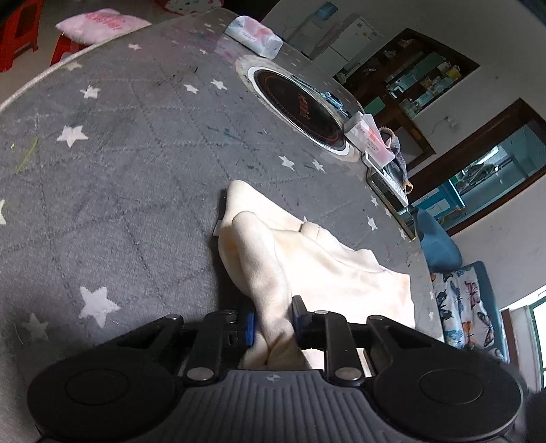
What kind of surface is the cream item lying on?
A grey covering with a white star print.

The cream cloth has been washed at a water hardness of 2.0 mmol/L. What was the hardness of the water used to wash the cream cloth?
The water hardness was 2.0 mmol/L.

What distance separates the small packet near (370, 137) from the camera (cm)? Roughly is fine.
Around 49 cm.

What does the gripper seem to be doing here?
It seems to be handling or folding a piece of cream cloth.

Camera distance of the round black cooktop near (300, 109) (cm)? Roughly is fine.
Around 44 cm.

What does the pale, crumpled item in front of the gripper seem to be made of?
It seems to be made of soft woven or knitted fabric.

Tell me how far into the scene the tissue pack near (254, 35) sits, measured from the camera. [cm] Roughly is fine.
Around 44 cm.

